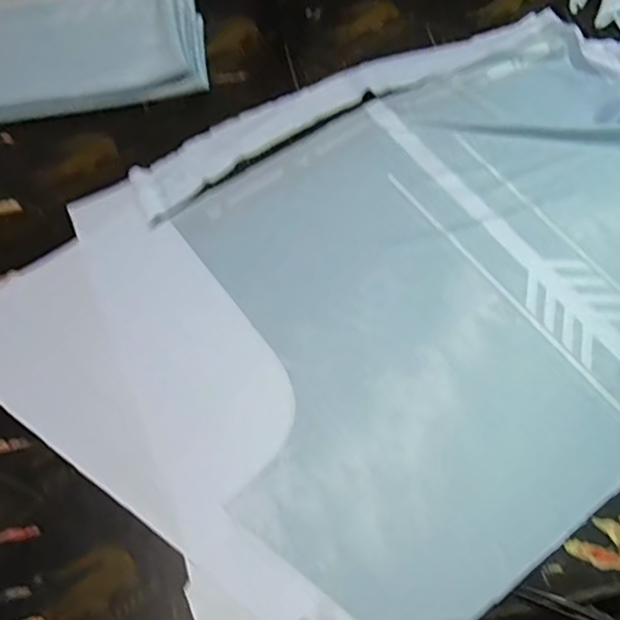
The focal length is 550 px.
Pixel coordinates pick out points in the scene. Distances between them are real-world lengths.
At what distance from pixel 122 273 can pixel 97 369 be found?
0.384 ft

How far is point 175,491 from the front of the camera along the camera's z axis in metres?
0.546

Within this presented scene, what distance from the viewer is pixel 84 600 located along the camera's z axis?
0.516m

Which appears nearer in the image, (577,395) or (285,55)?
(577,395)

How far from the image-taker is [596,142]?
26.55 inches

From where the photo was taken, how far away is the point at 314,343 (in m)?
0.602

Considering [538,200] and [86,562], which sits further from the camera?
[538,200]

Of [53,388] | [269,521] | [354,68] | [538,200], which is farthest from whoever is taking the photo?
[354,68]

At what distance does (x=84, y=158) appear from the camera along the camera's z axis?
733mm

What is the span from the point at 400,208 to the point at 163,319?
305 mm

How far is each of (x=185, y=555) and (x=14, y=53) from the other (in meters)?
0.669

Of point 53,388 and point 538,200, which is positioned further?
point 538,200

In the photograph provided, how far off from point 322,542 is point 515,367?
0.272m

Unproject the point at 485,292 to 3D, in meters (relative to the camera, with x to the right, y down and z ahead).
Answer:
(0.200, -0.019, 0.609)

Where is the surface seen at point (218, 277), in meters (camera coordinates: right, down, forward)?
(-0.103, -0.034, 0.646)

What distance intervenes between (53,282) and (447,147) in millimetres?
495

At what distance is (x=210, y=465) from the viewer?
0.556 metres

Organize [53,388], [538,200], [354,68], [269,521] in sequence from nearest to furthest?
[269,521] → [53,388] → [538,200] → [354,68]

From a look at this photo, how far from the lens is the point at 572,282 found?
606mm

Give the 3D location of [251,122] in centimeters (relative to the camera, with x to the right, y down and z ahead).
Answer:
(-7.1, -23.6, 74.1)

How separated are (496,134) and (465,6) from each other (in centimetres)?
22.3

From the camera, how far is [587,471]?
0.513m

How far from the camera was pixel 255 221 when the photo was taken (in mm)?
674
